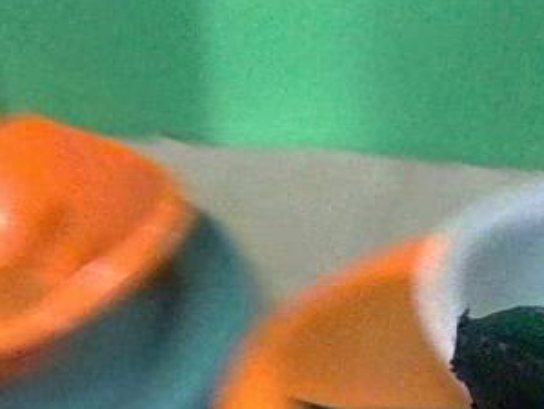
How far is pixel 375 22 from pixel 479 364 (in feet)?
1.172

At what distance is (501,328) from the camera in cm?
9.4

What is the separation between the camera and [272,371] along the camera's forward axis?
0.875 ft

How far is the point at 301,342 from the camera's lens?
28.5cm

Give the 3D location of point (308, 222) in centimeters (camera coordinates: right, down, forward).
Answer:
(1.8, 1.0, 40.0)

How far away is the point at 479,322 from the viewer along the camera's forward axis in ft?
0.327

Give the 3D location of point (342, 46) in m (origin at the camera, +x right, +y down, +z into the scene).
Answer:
(0.039, -0.090, 0.444)

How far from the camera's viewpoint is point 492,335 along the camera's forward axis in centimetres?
9.5

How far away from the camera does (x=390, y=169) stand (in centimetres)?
45.0

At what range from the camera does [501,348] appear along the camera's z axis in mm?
92

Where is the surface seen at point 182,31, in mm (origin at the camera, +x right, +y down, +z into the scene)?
(-57, -108, 472)

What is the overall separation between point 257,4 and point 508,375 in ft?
1.265

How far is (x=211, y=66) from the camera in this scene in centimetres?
47.7

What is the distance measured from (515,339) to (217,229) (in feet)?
0.781

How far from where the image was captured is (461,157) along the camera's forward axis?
0.452 meters
